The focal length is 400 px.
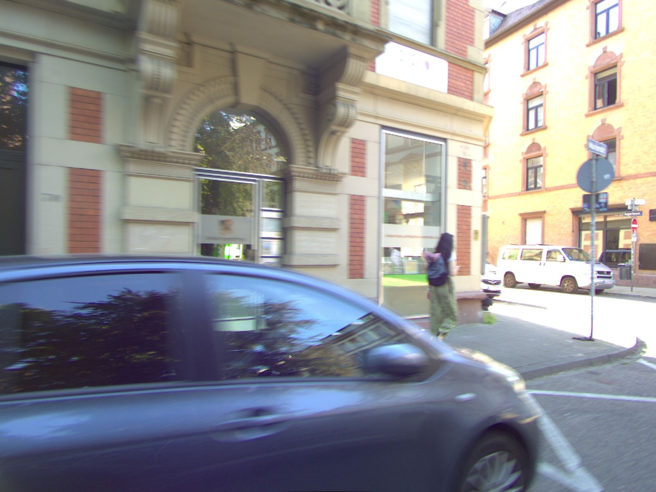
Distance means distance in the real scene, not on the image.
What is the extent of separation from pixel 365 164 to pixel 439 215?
6.42ft

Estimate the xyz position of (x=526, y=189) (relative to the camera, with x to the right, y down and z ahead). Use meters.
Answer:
(11.24, -3.07, 22.77)

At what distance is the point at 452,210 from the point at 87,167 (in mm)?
6227

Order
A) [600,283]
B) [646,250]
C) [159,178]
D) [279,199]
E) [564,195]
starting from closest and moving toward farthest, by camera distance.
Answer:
1. [159,178]
2. [279,199]
3. [600,283]
4. [646,250]
5. [564,195]

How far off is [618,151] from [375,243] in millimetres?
17155

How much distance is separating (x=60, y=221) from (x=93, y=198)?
43 cm

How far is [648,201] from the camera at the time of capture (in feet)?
56.8

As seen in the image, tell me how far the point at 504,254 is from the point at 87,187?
1815 centimetres

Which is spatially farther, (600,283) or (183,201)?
(600,283)

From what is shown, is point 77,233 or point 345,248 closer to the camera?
point 77,233

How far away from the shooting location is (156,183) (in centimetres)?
517

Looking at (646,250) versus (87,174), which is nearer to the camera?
(87,174)

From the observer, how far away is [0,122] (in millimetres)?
8629

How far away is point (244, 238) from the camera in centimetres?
610

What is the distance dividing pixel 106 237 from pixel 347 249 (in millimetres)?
3515

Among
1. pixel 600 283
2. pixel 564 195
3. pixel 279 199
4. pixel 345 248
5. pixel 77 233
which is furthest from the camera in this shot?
pixel 564 195

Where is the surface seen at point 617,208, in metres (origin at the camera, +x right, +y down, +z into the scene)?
(13.31, -1.63, 18.43)

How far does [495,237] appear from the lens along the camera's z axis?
2488cm

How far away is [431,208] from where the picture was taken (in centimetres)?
799

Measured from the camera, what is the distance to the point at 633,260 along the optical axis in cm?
1762

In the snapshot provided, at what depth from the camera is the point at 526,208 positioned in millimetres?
22950

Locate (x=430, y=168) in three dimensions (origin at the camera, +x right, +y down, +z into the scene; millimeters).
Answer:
(2042, -1481, 8055)

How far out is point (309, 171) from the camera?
20.2 feet
